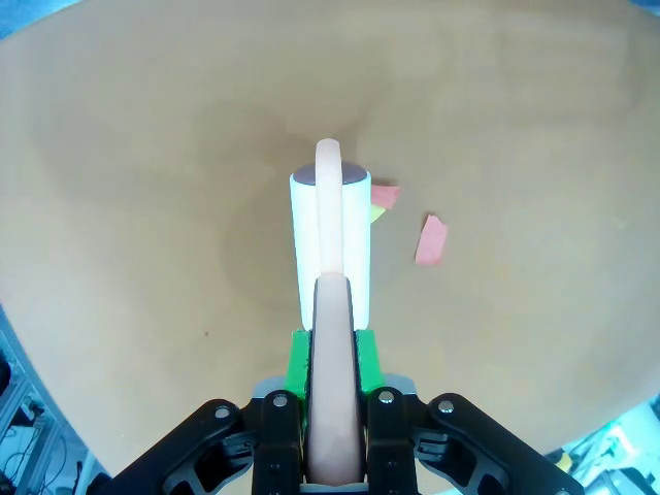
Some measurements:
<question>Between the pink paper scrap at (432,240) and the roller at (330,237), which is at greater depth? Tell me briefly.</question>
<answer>The pink paper scrap lies farther out.</answer>
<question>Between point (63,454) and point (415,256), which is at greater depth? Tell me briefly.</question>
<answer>Point (63,454) lies farther out.</answer>
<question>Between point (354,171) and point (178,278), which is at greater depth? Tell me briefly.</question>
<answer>Point (178,278) lies farther out.</answer>
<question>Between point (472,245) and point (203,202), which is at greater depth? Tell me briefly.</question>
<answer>Point (472,245) lies farther out.</answer>
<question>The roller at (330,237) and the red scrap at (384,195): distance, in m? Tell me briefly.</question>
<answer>Best guess: 0.094m.</answer>
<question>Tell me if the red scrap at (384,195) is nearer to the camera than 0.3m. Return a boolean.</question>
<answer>true</answer>
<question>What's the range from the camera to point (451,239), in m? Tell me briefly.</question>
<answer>I'd say 0.266m.</answer>
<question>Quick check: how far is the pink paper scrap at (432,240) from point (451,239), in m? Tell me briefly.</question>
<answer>The distance is about 0.015m.</answer>
